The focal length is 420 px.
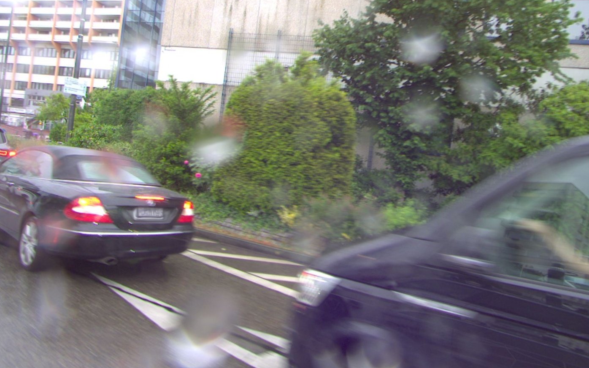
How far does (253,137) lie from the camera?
8.68 m

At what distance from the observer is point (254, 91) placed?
8.90 meters

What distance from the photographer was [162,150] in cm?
1084

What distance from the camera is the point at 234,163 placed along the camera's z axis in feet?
29.5

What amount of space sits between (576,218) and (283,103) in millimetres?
7042

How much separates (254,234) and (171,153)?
3701 millimetres

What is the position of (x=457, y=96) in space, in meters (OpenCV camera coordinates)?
(5.18, -2.68, 12.87)

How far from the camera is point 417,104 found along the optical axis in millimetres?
12889

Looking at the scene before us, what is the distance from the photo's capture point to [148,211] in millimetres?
4966

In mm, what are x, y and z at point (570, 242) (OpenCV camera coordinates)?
(1153, 237, 1682)

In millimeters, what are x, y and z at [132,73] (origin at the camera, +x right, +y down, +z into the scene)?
(-13102, -8616, 34324)

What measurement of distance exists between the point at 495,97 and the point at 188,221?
1136 cm

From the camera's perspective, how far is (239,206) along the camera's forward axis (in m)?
8.98

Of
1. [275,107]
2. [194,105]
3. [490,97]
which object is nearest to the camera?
[275,107]

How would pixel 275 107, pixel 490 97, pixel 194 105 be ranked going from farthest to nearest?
pixel 490 97
pixel 194 105
pixel 275 107

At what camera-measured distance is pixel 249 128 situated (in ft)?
28.8

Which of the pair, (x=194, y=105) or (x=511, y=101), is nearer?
(x=194, y=105)

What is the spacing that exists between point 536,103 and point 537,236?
14259 mm

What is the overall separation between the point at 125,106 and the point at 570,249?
2111cm

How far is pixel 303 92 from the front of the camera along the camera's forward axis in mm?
8213

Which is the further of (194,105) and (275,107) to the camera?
(194,105)

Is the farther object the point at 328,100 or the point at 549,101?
the point at 549,101

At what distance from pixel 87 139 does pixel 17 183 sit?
8907mm
